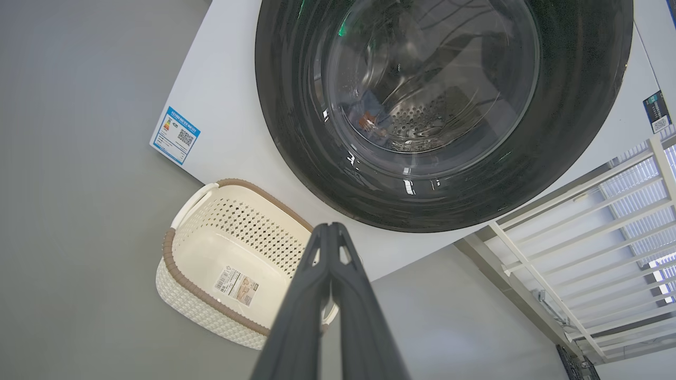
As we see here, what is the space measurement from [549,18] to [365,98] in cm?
23.9

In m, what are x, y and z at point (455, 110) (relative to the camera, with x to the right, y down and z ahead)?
(0.183, -0.113, 0.387)

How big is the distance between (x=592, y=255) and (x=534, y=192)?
1551 mm

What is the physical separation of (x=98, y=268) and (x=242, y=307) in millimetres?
227

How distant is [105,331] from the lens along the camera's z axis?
33.0 cm

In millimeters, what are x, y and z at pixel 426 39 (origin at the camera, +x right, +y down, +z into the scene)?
(125, -197, 344)

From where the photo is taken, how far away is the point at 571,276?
1.474m

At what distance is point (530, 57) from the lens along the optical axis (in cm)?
31.2

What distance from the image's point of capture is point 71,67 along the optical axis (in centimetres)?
48.2

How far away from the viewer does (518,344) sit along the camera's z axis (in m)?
1.285

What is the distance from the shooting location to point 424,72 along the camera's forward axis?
0.368 m

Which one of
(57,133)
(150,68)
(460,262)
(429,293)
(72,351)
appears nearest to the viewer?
(72,351)

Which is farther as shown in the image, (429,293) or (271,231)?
(429,293)

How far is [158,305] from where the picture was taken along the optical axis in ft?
1.269

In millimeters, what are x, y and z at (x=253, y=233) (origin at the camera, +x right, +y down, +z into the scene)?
(-166, 101, 533)

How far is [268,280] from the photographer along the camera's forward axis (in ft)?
1.758

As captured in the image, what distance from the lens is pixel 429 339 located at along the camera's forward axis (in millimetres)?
809

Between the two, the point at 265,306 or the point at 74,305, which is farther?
the point at 265,306

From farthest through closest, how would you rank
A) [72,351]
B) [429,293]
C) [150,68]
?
[429,293] > [150,68] > [72,351]

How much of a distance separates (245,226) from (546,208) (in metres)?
1.525

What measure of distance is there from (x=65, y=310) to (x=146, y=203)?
0.630 feet

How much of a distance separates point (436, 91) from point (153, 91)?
0.604 m

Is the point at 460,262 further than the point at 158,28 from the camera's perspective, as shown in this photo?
Yes
